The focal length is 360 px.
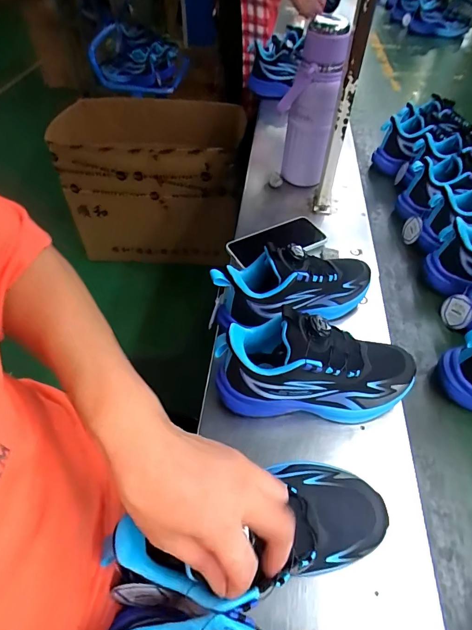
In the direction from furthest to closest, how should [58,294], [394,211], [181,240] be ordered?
1. [181,240]
2. [394,211]
3. [58,294]

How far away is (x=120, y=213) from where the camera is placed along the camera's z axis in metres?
1.46

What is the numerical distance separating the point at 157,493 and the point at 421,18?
6.228ft

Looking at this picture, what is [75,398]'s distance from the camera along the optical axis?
23.4 centimetres

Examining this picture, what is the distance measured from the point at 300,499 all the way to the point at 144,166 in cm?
125.9

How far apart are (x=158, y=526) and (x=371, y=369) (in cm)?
27.5

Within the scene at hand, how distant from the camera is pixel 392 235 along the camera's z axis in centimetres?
67.2

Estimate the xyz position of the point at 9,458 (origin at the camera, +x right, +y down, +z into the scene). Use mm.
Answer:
(-111, 70, 177)

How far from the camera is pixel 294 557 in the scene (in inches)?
10.57

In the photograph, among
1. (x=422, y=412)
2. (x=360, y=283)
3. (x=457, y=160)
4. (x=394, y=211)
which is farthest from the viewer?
(x=394, y=211)

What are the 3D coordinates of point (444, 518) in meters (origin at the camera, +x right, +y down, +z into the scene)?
(0.218, 0.213, 0.381)

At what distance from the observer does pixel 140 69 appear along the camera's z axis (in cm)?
157.1

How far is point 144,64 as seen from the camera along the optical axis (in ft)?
5.14

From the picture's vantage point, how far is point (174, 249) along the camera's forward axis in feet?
5.16

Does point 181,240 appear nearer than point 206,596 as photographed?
No

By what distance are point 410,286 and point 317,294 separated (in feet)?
0.75

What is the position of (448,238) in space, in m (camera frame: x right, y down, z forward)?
(0.320, -0.115, 0.543)

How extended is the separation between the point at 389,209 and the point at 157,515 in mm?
697

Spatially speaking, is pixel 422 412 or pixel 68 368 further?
pixel 422 412

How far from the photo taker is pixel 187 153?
1.21 m

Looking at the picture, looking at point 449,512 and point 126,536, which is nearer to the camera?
point 126,536

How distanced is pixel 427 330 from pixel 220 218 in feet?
3.22

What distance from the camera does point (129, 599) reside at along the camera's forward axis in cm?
28.5
